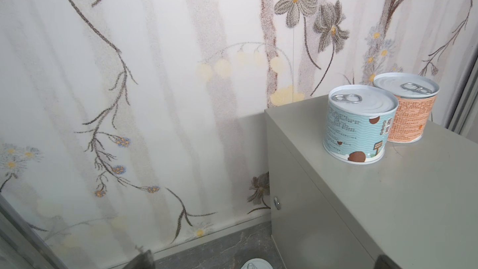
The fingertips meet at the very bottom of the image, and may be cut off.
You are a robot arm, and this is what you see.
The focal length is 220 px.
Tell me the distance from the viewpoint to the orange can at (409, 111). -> Its depth is about 26.5 centimeters.
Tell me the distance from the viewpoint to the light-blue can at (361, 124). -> Its depth is about 23.4 centimeters.
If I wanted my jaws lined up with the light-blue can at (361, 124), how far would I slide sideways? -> Just about 10.8 centimeters right.
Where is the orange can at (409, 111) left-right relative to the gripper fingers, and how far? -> Something like 18.0 centimeters right.
